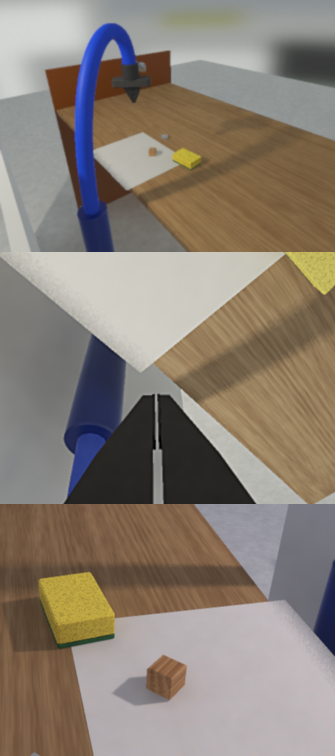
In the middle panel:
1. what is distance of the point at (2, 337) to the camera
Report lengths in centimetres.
roughly 69.9 cm
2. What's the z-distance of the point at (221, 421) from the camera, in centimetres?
roughly 50.2 cm
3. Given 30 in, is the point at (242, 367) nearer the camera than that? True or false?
true
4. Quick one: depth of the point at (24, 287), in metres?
roughly 0.894 m
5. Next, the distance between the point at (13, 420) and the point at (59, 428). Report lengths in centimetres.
roughly 12.0 cm
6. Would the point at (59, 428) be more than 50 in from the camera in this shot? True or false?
false
